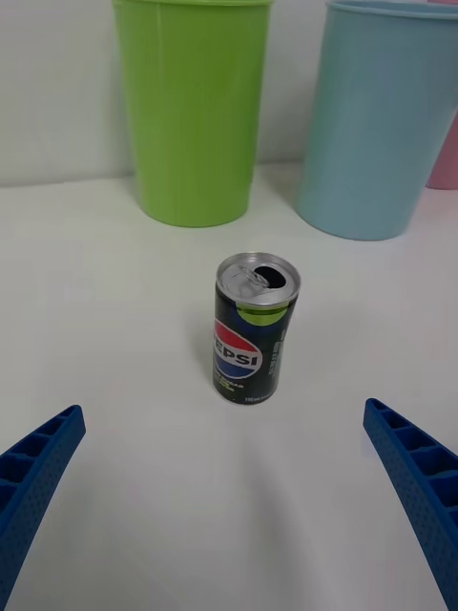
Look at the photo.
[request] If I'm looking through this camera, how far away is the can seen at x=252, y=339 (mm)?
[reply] 230
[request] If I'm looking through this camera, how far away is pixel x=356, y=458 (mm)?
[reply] 243
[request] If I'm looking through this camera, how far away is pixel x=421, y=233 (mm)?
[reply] 480
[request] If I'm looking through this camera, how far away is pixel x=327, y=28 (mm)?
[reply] 374
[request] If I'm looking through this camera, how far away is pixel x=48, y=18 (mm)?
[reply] 429
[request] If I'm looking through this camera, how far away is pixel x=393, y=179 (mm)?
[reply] 407
